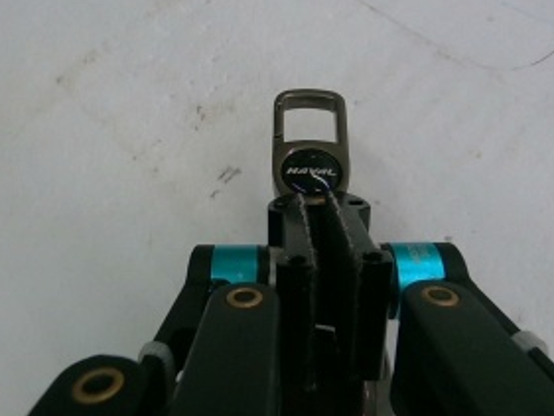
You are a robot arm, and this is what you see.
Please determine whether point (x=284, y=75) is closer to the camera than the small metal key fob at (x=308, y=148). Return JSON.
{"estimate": false}
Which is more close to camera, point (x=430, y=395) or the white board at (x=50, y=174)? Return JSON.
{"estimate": "point (x=430, y=395)"}
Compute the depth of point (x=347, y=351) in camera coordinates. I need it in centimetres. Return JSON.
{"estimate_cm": 8.6}
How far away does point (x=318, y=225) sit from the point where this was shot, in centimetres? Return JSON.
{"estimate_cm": 11.3}
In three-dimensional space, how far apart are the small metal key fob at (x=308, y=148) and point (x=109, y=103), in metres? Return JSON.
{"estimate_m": 0.102}
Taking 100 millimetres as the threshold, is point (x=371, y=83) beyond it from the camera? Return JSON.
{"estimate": true}
